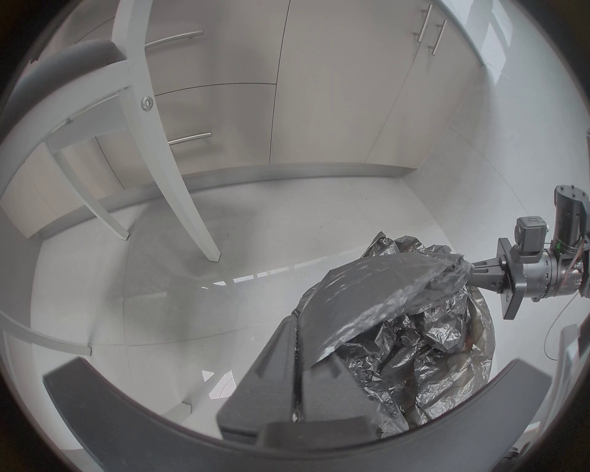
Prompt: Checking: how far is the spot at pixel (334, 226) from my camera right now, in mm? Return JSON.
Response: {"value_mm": 508}

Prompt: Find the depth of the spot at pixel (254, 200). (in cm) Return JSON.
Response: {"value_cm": 51.0}

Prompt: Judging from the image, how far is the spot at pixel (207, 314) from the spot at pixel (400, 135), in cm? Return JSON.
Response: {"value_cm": 84.3}

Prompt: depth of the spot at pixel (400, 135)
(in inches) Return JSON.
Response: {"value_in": 18.8}

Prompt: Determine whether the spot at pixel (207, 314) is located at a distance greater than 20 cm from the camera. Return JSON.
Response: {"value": true}

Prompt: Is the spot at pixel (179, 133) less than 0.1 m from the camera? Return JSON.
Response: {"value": false}

